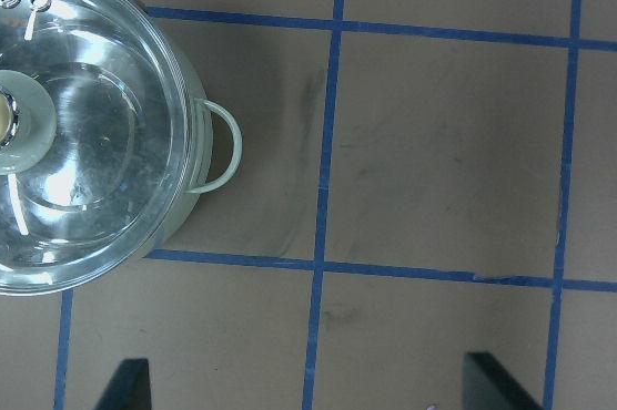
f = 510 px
**Question:** Fingertips: closer than 520 millimeters to the lid?
**Answer:** yep

